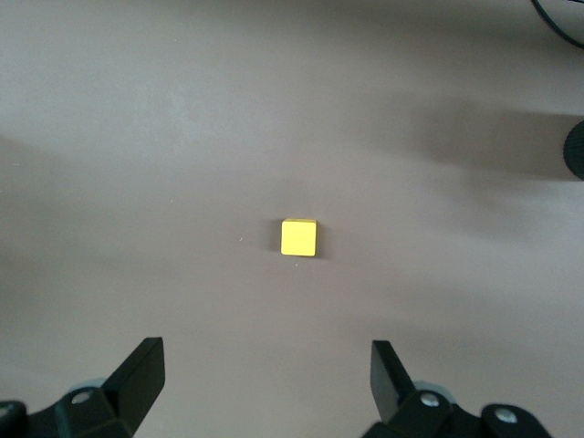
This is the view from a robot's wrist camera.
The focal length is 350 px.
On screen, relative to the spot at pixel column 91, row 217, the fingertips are lower.
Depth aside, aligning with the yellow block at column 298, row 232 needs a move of 21 mm right and 1 mm up.
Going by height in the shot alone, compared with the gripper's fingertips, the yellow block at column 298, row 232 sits higher.
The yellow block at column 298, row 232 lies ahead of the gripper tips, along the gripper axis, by 360 mm.
